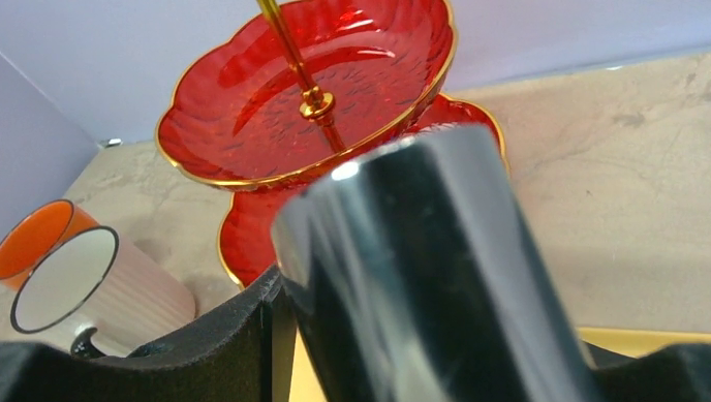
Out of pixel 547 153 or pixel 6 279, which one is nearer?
pixel 547 153

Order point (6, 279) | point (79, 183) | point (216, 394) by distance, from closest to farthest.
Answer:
point (216, 394)
point (6, 279)
point (79, 183)

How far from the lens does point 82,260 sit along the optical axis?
0.357 meters

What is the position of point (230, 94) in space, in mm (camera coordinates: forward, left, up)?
(327, 89, 76)

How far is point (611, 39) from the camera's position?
0.400 metres

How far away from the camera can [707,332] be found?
0.734ft

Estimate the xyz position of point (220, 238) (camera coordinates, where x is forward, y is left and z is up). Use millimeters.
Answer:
(375, 111, -31)

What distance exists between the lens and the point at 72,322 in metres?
0.294

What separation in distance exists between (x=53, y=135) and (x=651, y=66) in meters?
0.775

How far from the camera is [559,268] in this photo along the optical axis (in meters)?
0.281

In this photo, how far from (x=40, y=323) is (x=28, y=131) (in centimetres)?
47.0

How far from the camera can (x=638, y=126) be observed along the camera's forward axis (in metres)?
0.329

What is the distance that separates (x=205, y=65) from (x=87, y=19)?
329mm

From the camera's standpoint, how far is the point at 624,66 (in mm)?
374

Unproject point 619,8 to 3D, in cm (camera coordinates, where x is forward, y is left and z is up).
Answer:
(38.0, -22.8, 16.6)

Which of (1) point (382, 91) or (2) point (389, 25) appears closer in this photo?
(1) point (382, 91)

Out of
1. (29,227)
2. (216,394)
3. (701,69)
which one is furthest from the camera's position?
(29,227)

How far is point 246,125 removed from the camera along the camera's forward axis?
312 mm

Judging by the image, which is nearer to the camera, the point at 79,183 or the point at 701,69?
the point at 701,69

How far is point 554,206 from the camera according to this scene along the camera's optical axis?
1.027ft

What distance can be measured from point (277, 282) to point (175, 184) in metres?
0.473

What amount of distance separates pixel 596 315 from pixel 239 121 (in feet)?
0.853

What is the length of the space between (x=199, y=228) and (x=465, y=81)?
313 mm
